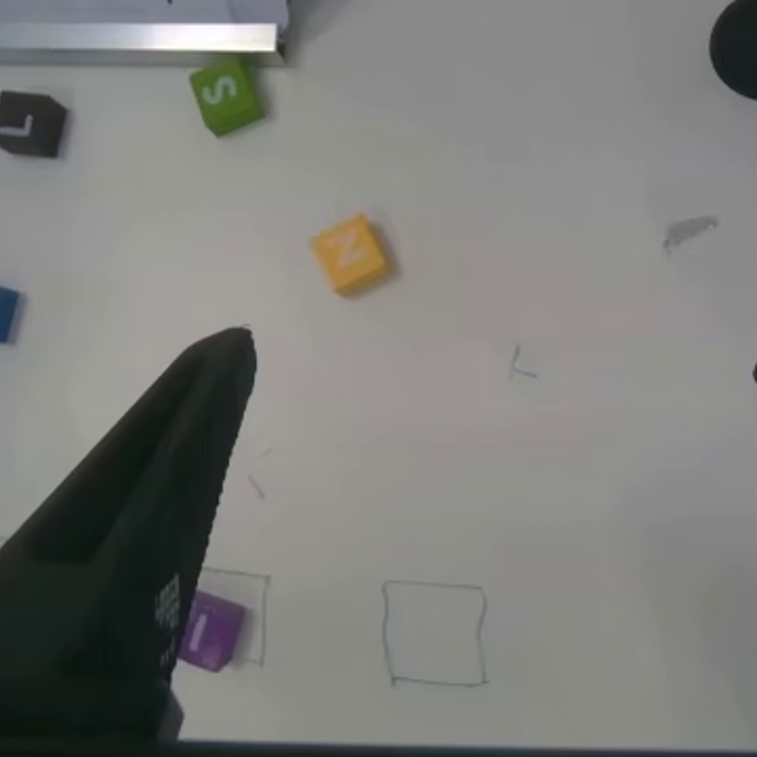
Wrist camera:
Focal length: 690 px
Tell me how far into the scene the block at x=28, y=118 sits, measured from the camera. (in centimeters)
36.0

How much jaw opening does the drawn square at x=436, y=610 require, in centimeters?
4.7

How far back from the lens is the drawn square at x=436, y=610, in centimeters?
33.2

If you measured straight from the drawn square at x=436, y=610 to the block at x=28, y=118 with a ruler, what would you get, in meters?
0.334

